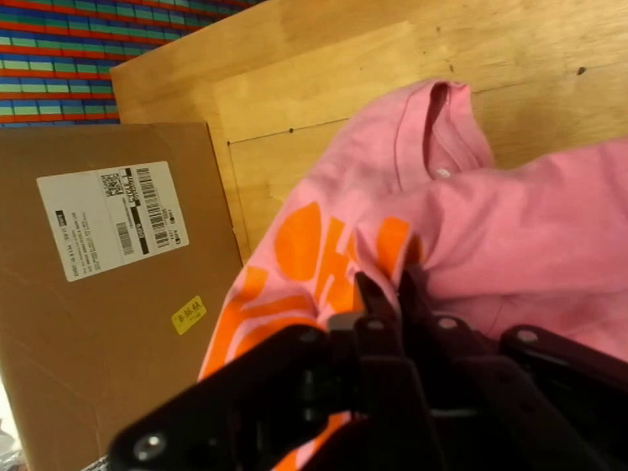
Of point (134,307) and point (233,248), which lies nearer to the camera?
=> point (134,307)
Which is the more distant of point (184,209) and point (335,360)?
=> point (184,209)
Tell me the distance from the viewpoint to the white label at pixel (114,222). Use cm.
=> 49.0
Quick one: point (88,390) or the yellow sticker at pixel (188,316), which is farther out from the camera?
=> yellow sticker at pixel (188,316)
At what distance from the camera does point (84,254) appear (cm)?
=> 46.0
